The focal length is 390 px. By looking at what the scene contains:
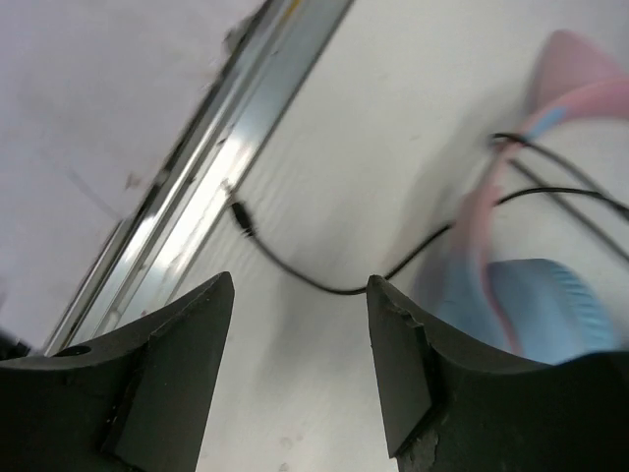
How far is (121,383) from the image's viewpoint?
6.2 cm

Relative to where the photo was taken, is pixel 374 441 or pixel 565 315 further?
pixel 374 441

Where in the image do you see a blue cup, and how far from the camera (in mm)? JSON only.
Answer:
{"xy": [545, 306], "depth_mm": 160}

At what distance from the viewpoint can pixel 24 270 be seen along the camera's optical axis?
0.22 m

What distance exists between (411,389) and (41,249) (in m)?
0.22

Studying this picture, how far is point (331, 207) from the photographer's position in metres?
0.22

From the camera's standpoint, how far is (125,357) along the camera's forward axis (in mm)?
69

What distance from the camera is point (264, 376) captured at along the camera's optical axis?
0.22 metres

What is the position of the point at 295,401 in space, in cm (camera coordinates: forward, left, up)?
(21.8, 1.1, -9.1)

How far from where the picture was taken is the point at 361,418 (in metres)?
0.22

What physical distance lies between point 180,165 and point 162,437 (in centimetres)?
16.9

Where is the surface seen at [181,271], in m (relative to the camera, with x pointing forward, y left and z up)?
(0.220, 0.076, -0.017)

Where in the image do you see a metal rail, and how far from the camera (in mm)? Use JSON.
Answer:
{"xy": [197, 187], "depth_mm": 220}

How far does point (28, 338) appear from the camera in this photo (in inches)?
8.61

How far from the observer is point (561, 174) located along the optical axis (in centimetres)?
21.3

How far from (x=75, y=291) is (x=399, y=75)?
0.725 feet

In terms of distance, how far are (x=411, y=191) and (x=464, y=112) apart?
0.174ft

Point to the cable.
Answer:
[318,284]
